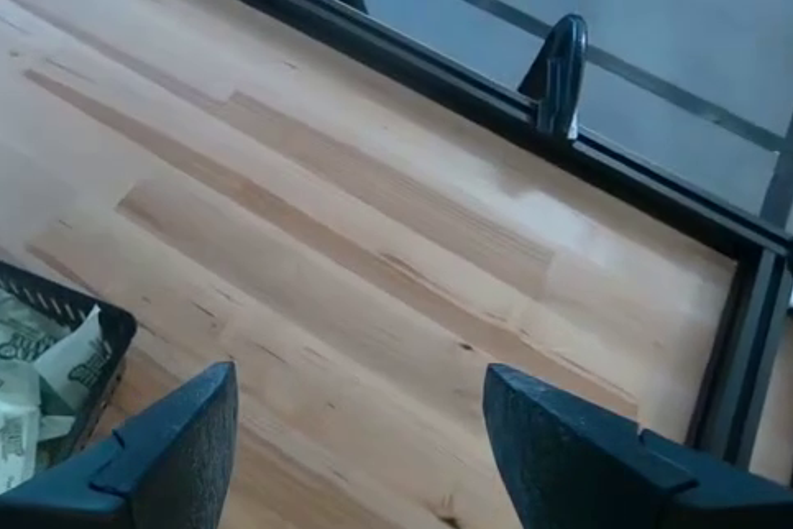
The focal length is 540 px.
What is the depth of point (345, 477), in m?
0.26
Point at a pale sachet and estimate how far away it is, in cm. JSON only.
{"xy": [69, 365], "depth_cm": 21.4}
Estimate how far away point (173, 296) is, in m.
0.29
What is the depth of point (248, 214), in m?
0.31
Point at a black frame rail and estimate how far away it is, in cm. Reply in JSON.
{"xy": [780, 258], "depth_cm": 30.7}
